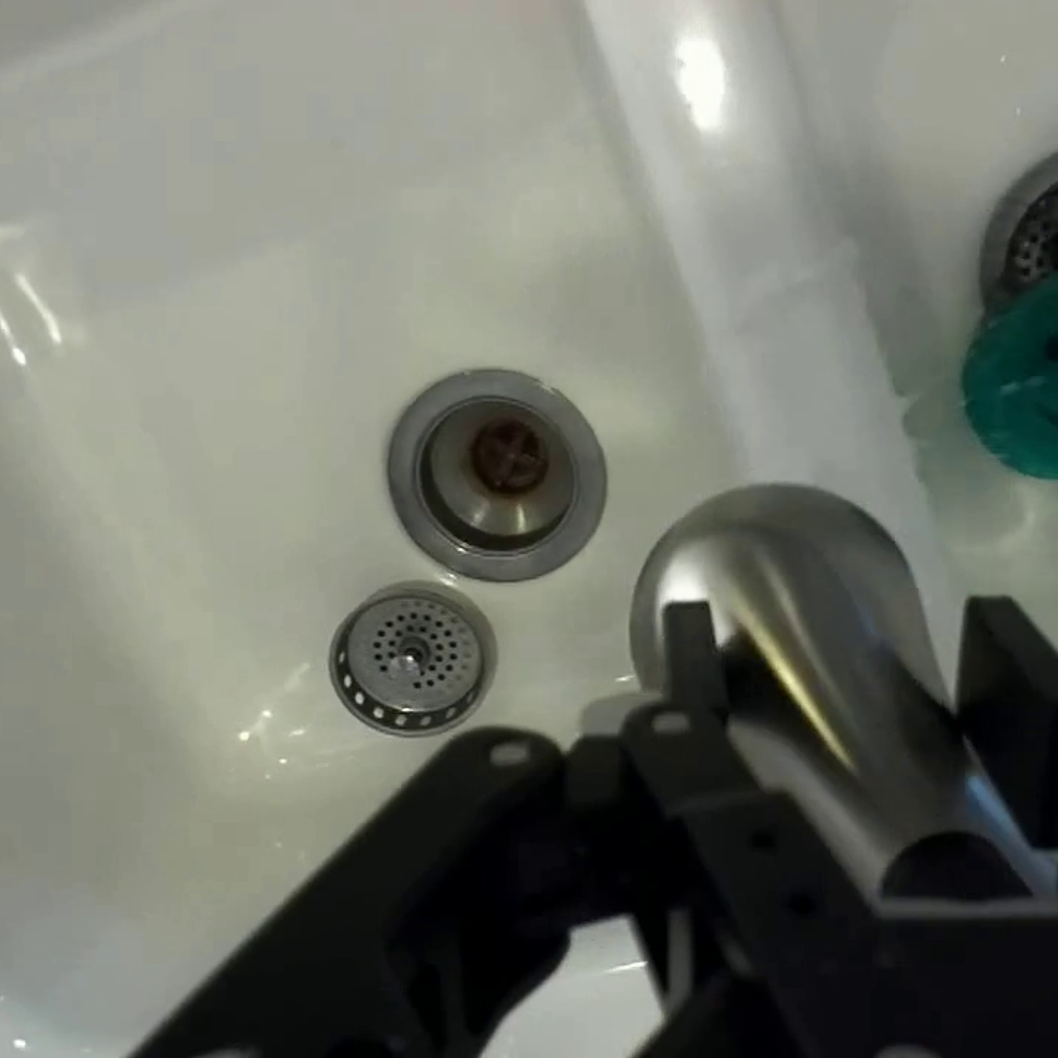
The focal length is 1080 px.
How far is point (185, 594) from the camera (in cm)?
57.3
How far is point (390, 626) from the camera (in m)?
0.57
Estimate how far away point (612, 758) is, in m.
0.13
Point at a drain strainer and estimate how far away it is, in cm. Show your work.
Pixel: (410, 656)
Edges: (332, 661), (488, 661)
Span in the image = 488 - 332 = 156 px
Actual span ≈ 8.1 cm
Distance = focal length · actual span / span in the image = 1080 · 8.1 / 156 = 56.1 cm
